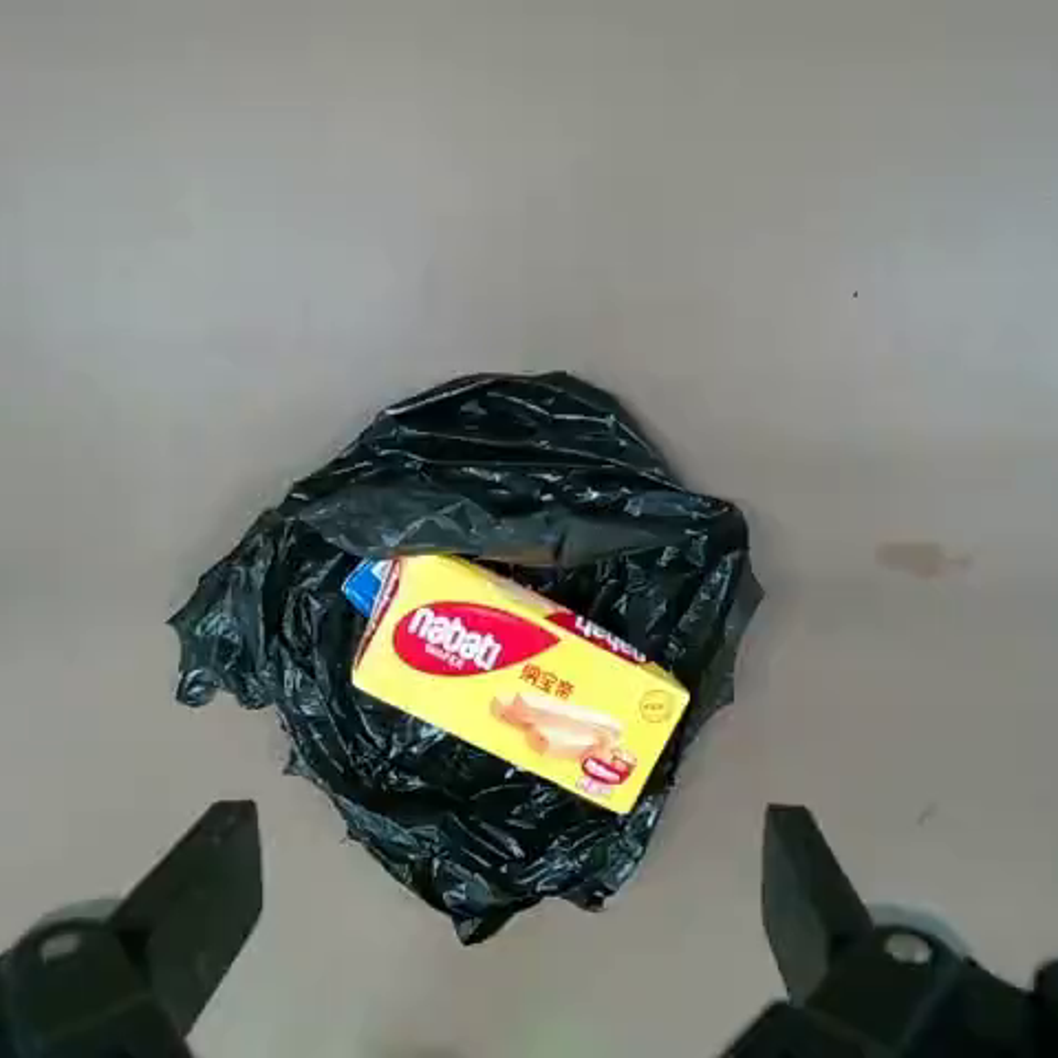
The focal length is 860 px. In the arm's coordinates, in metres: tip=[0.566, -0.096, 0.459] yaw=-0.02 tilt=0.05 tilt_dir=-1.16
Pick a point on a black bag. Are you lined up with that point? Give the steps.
Black bag: at (530, 474)
Where the gripper would land: (544, 530)
Gap right in the picture: about -0.010 m
Gap up in the picture: about 0.023 m
Picture right, in the arm's axes = (cos(yaw), sin(yaw)) = (cos(-0.02), sin(-0.02)) = (1.000, -0.020)
Picture up, in the arm's axes = (-sin(yaw), cos(yaw)) = (0.020, 1.000)
Move = gap right * picture right + gap up * picture up = -0.010 * (1.000, -0.020) + 0.023 * (0.020, 1.000) = (-0.010, 0.023) m
Target = tip + move = (0.566, -0.096) + (-0.010, 0.023) = (0.556, -0.073) m
Length of the move = sqrt((-0.010)^2 + 0.023^2) = 0.025 m
Lined up (within 0.02 m)? 0.025 >= 0.02, so no
